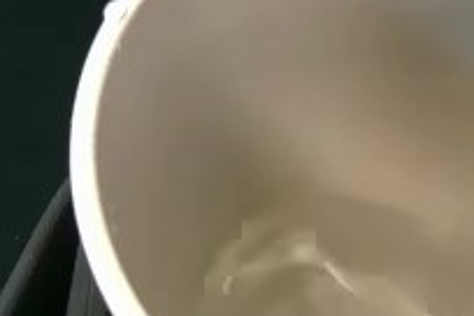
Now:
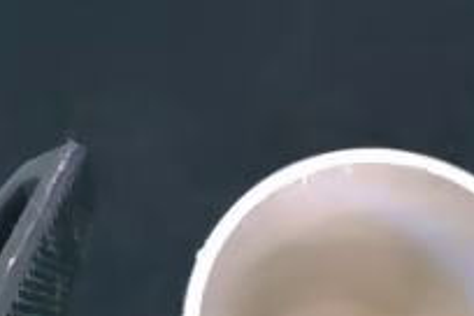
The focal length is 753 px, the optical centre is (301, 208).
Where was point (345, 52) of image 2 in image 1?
hidden
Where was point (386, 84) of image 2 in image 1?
hidden
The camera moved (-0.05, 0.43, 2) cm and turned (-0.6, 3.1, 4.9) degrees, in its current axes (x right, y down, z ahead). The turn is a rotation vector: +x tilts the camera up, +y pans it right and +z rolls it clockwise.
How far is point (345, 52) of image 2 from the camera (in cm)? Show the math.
In image 1: hidden, so can't triangulate
Depth ~ 29.6 cm
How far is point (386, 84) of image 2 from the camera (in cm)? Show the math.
In image 1: hidden, so can't triangulate
Depth ~ 28.9 cm
